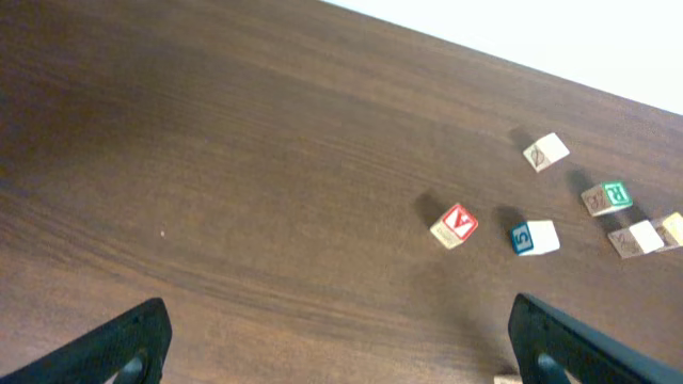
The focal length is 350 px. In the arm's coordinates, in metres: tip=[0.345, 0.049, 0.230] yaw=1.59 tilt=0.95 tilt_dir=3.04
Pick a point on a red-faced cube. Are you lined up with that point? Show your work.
Red-faced cube: at (454, 227)
Going straight down, the gripper lands at: (296, 356)
Gap right in the image ≈ 0.148 m
Gap up in the image ≈ 0.118 m
Image right, in the arm's axes = (cos(yaw), sin(yaw)) = (cos(1.59), sin(1.59)) = (-0.019, 1.000)
Image up, in the arm's axes = (-sin(yaw), cos(yaw)) = (-1.000, -0.019)
Move = gap right × image right + gap up × image up = 0.148 × (-0.019, 1.000) + 0.118 × (-1.000, -0.019) = (-0.121, 0.146) m
New position = tip + move = (0.345, 0.049) + (-0.121, 0.146) = (0.224, 0.195) m
Distance to move = √((-0.121)² + 0.146²) = 0.190 m
Lined up (within 0.02 m)? 0.190 ≥ 0.02, so no
